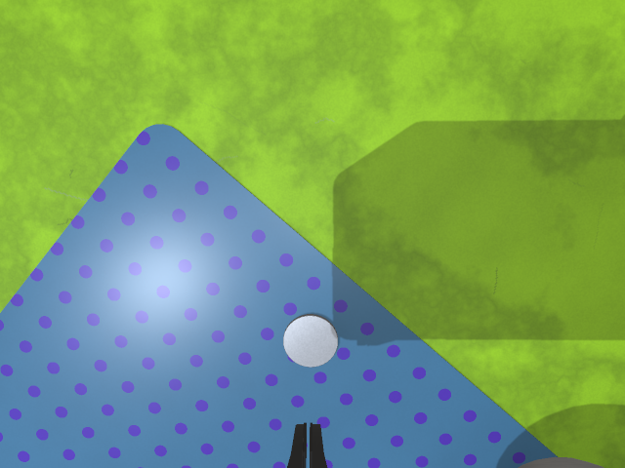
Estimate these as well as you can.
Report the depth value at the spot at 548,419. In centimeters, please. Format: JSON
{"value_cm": 19}
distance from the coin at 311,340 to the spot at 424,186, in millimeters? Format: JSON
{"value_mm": 77}
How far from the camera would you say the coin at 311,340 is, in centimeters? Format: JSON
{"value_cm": 19}
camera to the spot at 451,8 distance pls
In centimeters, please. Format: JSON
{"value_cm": 16}
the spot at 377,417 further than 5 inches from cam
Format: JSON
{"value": true}
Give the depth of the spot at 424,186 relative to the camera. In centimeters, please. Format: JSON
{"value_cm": 18}
